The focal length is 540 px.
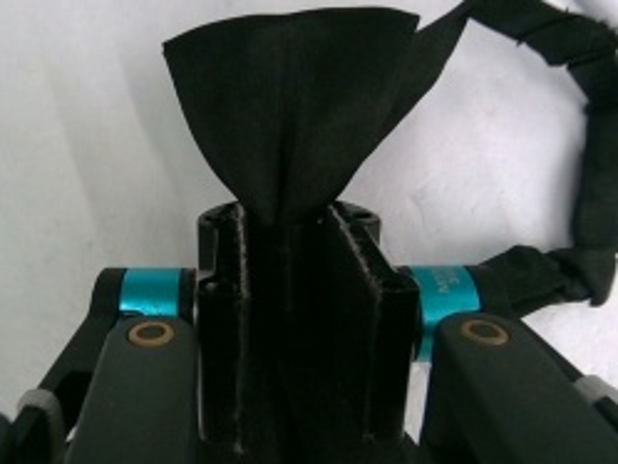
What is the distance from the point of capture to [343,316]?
0.294 ft

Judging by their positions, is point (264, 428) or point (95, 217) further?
point (95, 217)

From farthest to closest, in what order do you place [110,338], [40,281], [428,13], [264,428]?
[428,13]
[40,281]
[264,428]
[110,338]

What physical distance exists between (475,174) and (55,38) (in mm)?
112

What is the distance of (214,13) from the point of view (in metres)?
0.14

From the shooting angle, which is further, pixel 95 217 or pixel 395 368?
pixel 95 217

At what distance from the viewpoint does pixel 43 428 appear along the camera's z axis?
6.0 cm

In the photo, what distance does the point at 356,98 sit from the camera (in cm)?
9.3

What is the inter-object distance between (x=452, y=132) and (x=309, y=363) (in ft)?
0.27

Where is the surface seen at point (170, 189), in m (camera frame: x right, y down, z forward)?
(-0.034, -0.010, 0.128)

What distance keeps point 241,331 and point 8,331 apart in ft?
0.23

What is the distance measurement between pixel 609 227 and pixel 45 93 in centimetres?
14.3

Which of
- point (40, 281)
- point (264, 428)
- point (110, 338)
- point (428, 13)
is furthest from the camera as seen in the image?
point (428, 13)

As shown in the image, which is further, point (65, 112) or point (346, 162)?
point (65, 112)

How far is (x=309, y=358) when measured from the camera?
3.82 inches

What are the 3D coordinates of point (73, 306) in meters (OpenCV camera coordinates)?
(-0.055, 0.018, 0.120)

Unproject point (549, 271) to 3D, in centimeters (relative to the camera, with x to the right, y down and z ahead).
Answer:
(5.5, 0.9, 13.4)

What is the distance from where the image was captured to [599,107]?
0.511 ft

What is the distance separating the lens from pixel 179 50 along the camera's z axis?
0.291 feet

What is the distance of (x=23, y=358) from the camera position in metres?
0.12

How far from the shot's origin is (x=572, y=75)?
15.6 cm

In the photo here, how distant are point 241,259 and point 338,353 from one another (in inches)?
0.95
